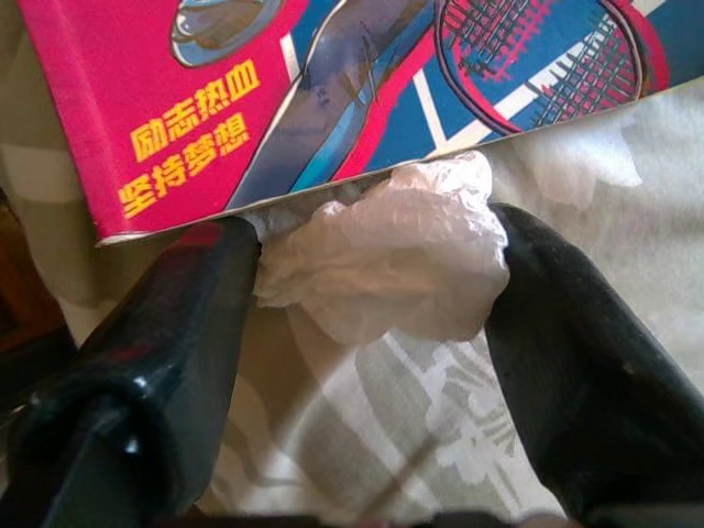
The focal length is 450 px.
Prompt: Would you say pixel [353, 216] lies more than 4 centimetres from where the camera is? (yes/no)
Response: yes

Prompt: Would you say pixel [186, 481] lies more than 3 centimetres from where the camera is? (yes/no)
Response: yes

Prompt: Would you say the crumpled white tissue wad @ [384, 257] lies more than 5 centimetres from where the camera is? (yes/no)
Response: yes

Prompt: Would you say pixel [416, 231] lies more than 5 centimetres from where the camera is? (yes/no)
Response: yes

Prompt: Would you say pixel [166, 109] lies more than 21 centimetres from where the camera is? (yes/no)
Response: no

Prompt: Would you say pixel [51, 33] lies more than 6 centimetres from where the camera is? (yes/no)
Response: yes

